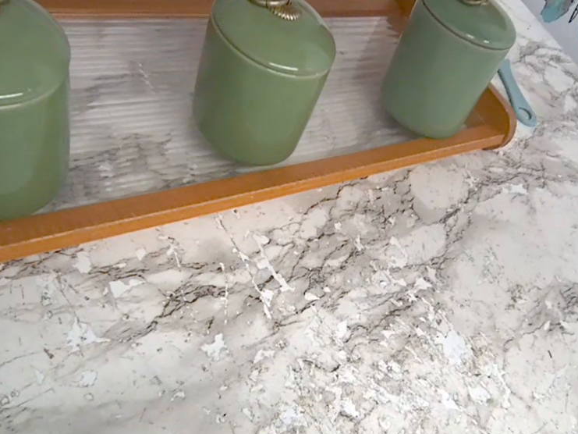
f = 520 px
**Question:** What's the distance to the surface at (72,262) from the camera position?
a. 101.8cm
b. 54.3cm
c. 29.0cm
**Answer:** c

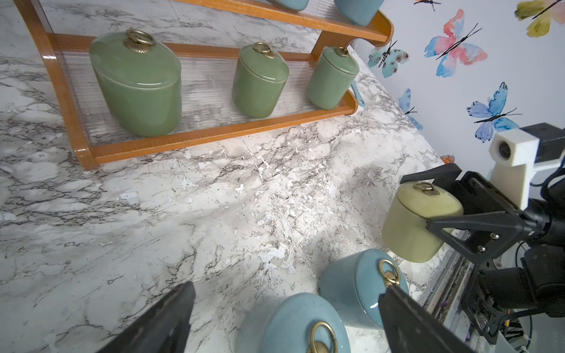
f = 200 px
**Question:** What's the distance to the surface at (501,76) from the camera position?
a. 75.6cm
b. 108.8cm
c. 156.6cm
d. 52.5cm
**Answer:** d

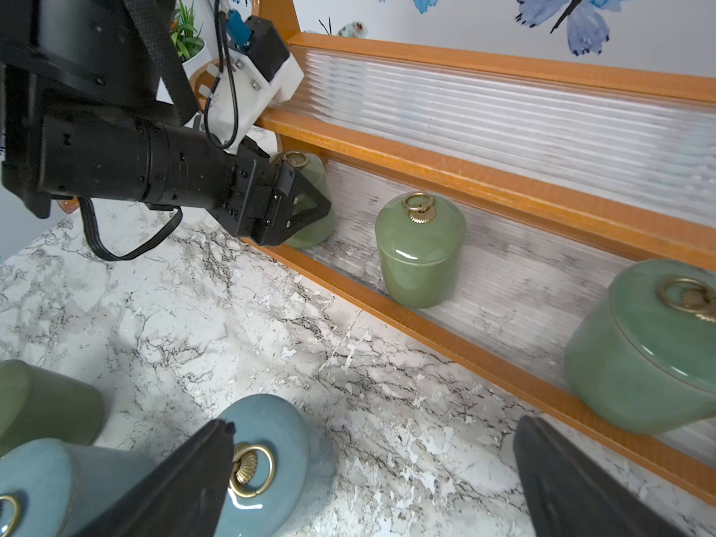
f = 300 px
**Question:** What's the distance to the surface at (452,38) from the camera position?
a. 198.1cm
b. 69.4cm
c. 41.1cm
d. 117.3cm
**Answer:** c

